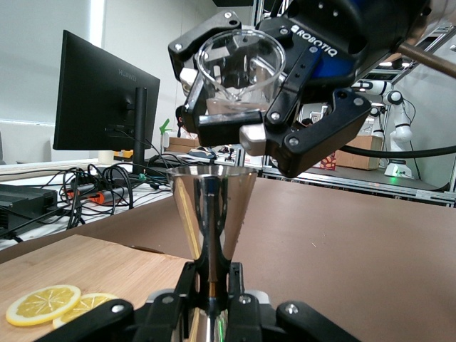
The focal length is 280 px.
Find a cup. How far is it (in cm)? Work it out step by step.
Pixel: (239, 62)
Opposite edges: (201, 73), (282, 69)
Span in the image = √((282 − 201)² + (73 − 69)²) = 81 px
True span ≈ 5.0 cm
Distance = focal length × true span / span in the image = 280 × 5.0 / 81 = 17.3 cm
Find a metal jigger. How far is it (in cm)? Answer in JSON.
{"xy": [211, 194], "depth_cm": 11.5}
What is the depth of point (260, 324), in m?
0.096
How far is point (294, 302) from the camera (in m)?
0.112
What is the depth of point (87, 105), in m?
0.845
